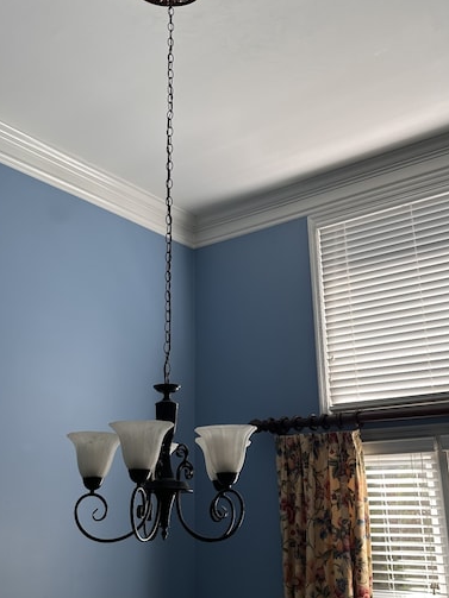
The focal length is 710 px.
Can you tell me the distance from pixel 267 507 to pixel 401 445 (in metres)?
0.70

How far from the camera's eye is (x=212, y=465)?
1729mm

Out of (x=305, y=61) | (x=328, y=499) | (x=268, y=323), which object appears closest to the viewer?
(x=305, y=61)

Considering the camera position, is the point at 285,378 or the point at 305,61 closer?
the point at 305,61

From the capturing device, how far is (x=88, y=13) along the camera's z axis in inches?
87.6

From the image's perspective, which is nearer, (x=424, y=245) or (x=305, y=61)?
(x=305, y=61)

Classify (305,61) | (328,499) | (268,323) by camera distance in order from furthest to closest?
1. (268,323)
2. (328,499)
3. (305,61)

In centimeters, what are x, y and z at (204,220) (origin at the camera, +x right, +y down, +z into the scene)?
(-11, -43, 386)

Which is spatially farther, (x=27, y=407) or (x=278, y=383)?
(x=278, y=383)

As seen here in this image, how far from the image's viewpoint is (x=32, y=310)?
2.87 meters

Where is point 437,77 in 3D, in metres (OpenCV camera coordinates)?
(0.79, -0.82, 2.63)

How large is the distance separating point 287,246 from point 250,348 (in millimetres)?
536

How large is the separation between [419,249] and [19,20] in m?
1.85

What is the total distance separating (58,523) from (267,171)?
1807 millimetres

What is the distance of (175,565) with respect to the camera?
3.34 metres

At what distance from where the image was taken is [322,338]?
3.27m

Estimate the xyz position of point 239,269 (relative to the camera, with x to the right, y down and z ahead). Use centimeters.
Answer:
(8, -16, 367)

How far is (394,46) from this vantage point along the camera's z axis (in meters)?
2.45

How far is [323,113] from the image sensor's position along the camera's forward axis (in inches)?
112

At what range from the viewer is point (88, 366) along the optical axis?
121 inches

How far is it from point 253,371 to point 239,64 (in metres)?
1.53

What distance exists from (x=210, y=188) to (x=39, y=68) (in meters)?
1.22

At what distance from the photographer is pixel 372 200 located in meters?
3.25
